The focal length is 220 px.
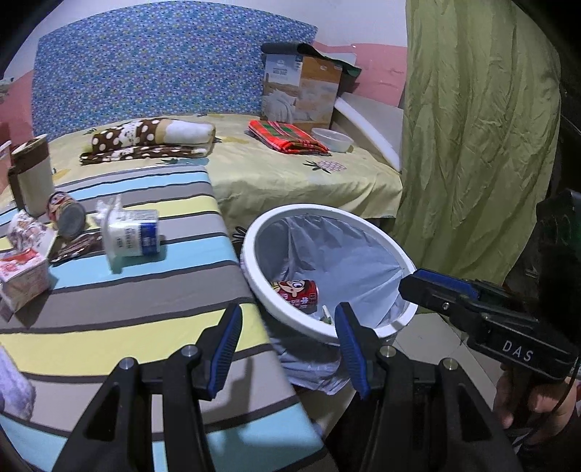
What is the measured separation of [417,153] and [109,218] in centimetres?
105.9

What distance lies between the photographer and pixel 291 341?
235 millimetres

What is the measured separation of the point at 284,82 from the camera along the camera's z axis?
0.997m

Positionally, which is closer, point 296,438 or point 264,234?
point 296,438

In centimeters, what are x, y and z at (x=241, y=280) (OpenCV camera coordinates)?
(-4.8, 3.1, 22.6)

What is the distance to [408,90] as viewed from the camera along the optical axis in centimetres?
68.0

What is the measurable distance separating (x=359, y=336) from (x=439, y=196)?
970 millimetres

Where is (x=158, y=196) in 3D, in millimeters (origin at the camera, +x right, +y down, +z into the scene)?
(-206, -86, 308)

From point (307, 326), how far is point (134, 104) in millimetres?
1481

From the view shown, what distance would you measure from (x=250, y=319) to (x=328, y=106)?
4.377ft

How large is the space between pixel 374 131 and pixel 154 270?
1205mm

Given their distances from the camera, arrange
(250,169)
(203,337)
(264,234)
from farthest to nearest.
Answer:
(250,169)
(264,234)
(203,337)

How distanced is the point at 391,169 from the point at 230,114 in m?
1.065

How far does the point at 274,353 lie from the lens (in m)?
0.175

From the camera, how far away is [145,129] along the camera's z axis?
549mm

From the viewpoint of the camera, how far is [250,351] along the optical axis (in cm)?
17.0

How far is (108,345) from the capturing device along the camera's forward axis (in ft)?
0.435

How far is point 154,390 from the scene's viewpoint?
0.201 ft

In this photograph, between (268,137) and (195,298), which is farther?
(268,137)

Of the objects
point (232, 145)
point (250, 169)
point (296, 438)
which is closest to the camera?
point (296, 438)

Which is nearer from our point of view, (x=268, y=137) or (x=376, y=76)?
(x=268, y=137)

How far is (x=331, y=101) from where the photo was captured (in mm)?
1102

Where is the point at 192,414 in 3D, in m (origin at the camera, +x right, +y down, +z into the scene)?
(-0.027, 0.046, 0.046)
